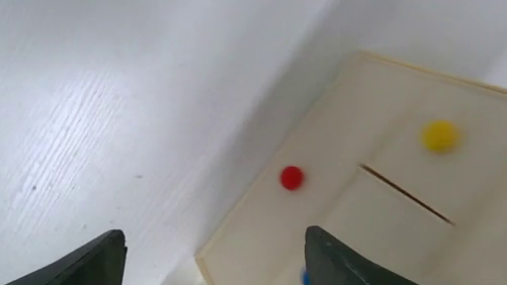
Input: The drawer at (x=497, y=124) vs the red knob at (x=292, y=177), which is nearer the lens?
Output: the drawer
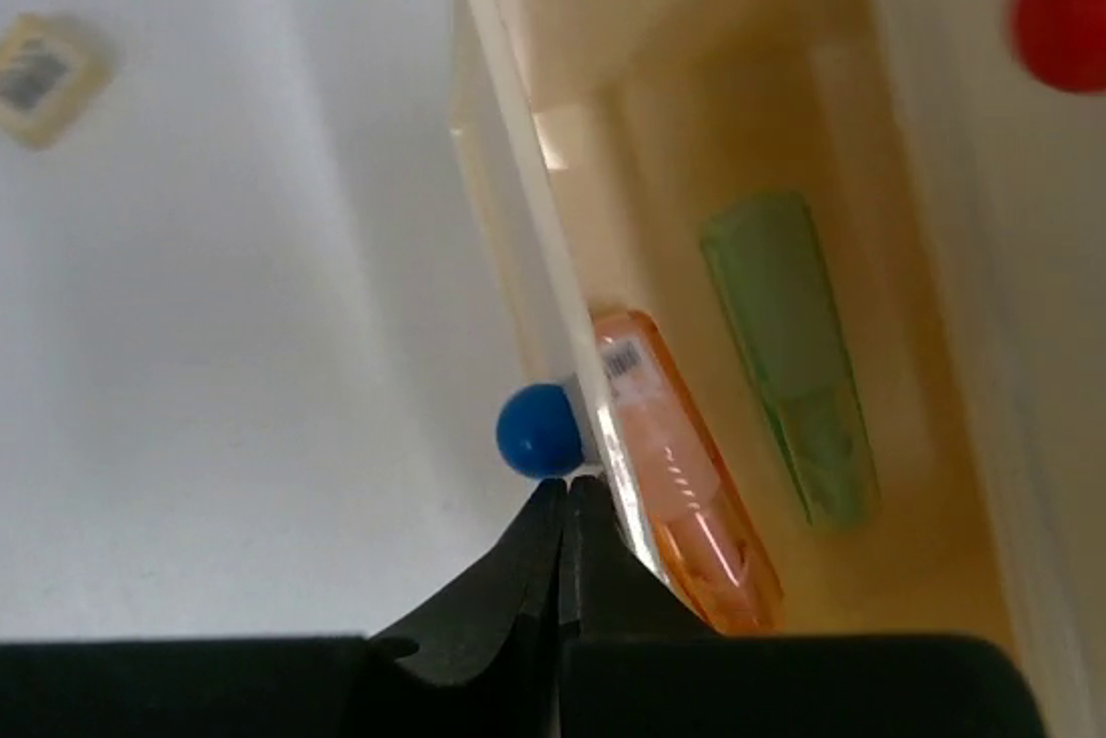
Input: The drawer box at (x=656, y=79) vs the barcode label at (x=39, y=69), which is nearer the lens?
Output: the drawer box
